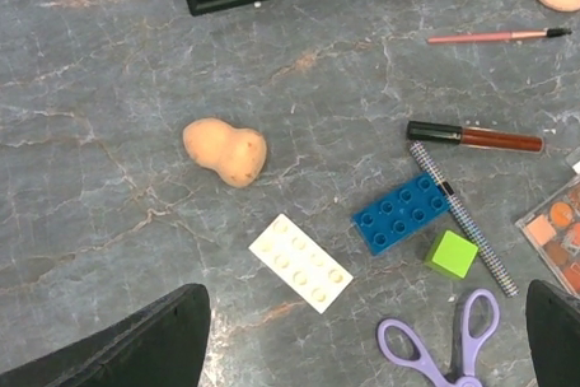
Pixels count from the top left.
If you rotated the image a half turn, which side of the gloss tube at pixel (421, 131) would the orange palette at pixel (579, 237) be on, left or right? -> left
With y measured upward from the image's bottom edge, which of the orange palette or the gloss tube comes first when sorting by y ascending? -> the orange palette
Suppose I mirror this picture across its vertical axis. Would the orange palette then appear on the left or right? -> left
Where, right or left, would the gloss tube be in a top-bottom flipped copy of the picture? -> right
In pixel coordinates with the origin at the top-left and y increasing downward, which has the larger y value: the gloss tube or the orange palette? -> the orange palette
